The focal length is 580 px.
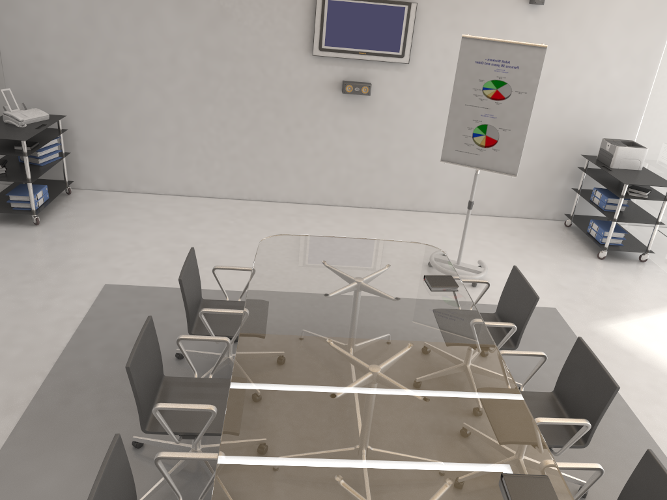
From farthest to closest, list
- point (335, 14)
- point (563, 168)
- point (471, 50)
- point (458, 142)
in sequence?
point (563, 168), point (335, 14), point (458, 142), point (471, 50)

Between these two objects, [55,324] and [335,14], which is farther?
[335,14]

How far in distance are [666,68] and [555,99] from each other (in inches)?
44.3

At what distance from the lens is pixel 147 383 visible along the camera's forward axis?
109 inches

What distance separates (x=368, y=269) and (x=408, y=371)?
106cm

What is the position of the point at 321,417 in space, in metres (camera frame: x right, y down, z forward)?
(-0.05, 0.72, 2.48)

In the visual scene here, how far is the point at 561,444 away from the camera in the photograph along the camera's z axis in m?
2.88

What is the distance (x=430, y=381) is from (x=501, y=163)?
8.80 ft

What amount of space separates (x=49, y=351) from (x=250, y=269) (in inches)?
57.5

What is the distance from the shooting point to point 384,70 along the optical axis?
611 centimetres

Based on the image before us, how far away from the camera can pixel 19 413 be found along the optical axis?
333 cm

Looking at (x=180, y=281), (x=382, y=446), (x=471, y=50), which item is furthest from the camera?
(x=471, y=50)

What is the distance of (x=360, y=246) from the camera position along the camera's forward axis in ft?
13.4

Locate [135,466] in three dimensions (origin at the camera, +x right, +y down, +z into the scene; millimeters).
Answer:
(-1046, 1145, 3055)

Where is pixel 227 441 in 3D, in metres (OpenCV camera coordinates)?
(-0.42, 0.76, 2.30)

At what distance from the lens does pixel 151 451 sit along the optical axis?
3156mm

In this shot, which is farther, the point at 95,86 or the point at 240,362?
the point at 95,86

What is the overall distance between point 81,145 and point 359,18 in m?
3.28

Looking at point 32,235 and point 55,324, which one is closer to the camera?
point 55,324

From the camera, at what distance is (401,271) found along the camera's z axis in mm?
3787

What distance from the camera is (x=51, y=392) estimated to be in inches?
138

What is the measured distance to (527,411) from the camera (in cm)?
263

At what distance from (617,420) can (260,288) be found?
245 centimetres
